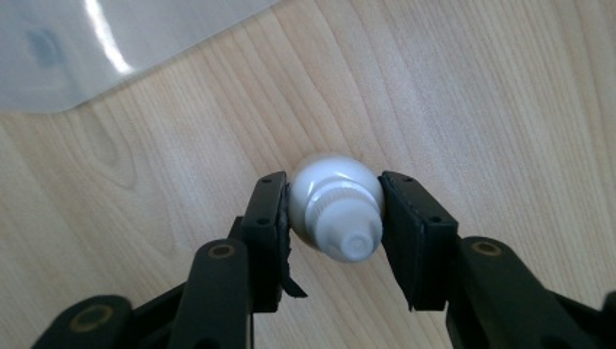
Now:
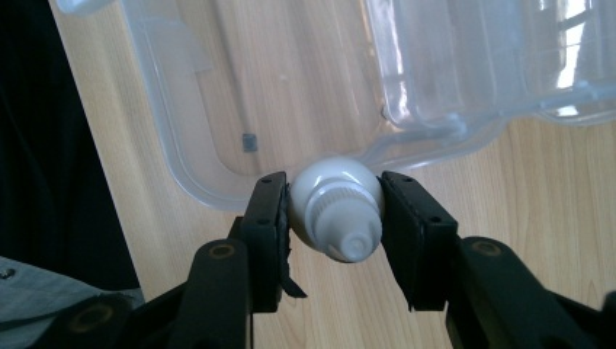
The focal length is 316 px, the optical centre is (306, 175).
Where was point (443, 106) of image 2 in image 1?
out of view
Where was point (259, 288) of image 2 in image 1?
on the gripper
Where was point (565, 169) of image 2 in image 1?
out of view
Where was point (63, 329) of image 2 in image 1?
on the gripper
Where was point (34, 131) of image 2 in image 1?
out of view
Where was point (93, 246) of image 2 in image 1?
out of view
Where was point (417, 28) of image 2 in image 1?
out of view
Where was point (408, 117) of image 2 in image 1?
out of view
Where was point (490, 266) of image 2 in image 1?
on the gripper
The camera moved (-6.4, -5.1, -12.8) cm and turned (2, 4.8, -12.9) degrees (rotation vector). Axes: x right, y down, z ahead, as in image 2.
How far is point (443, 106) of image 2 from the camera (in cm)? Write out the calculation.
Match in image 1: out of view, so can't triangulate
Depth by eye: about 27.5 cm
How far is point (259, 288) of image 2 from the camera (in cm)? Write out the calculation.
Match in image 1: it moves with the camera, so can't triangulate
Depth by eye: about 7.7 cm
